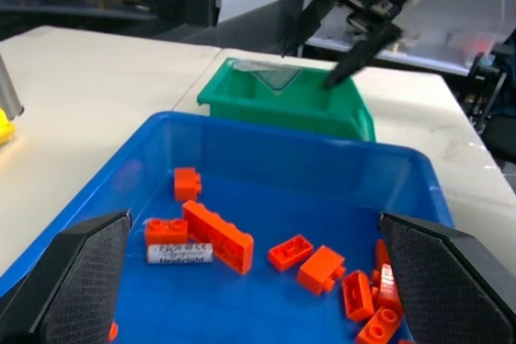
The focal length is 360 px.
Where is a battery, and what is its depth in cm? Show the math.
Position in the image: (194, 252)
Edge pixels: (147, 253), (212, 253)
Apparent span = 212 - 147 = 65 px
Real span ~ 4.6 cm
Depth = focal length * real span / apparent span = 360 * 4.6 / 65 = 25.5 cm
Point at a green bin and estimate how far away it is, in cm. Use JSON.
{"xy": [261, 93], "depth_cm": 42.1}
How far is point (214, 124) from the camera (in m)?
0.32
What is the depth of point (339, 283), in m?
0.25
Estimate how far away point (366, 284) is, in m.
0.24
